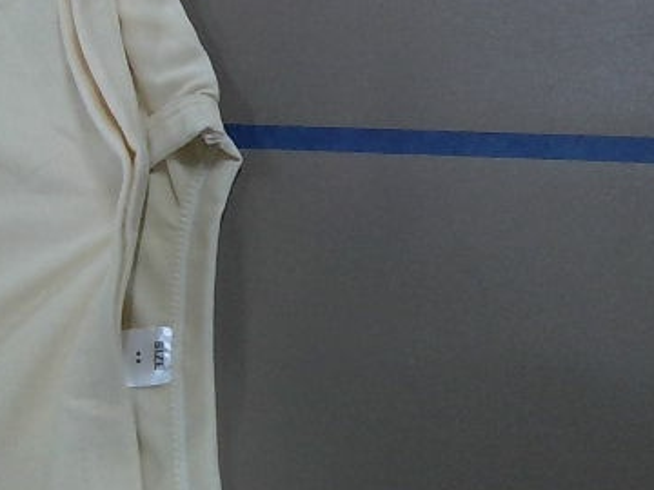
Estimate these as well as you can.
### Now find how far point 295,285 is from point 29,240. (Unit: centimetres) Number only.
10.6

### Give me the depth of point 29,240. (Unit: centimetres) Number only.
33.2

### Camera-to-point 37,336 range, in centimetres? Number only.
31.9

### What's the distance from my viewpoint to point 295,285, in centimetres? Number only.
30.9

